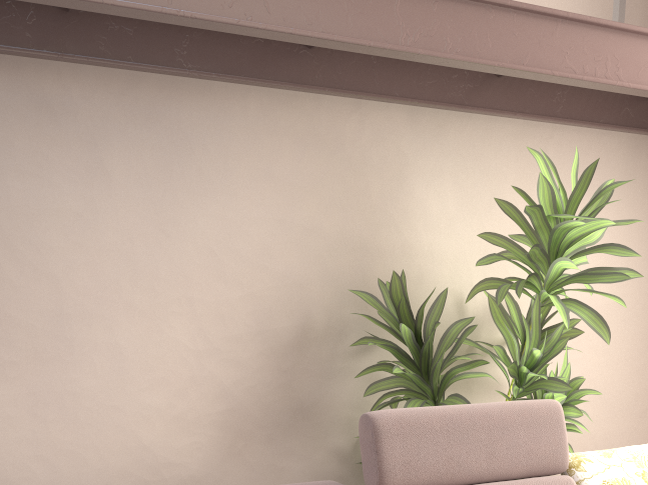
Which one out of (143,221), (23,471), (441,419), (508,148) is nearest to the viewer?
(441,419)

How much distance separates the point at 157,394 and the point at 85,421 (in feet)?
0.91

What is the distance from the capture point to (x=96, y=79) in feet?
10.9

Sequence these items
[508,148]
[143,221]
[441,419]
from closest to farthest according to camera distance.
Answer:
[441,419]
[143,221]
[508,148]

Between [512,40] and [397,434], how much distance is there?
1.37 m

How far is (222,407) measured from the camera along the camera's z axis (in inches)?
137

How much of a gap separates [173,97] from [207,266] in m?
0.58

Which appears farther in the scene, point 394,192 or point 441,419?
point 394,192

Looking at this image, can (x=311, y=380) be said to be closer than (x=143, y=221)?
No

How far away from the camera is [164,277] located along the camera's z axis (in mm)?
3400

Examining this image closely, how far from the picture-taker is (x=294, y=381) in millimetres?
3620

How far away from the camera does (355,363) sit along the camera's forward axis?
3745mm

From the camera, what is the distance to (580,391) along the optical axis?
3486 mm

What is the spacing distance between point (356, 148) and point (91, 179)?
104 centimetres

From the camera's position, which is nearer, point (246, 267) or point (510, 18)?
point (510, 18)

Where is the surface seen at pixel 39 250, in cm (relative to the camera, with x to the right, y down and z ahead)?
(-96, 4, 321)

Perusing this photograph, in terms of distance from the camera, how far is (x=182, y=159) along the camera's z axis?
3.45 metres

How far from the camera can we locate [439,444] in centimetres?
282

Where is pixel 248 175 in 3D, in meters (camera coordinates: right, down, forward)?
(-0.28, -0.23, 3.56)

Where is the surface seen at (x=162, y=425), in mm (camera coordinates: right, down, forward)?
(-606, 670, 3369)

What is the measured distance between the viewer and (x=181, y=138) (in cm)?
345

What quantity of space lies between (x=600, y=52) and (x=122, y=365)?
2.02 metres

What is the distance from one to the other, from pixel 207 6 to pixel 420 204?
1.42m
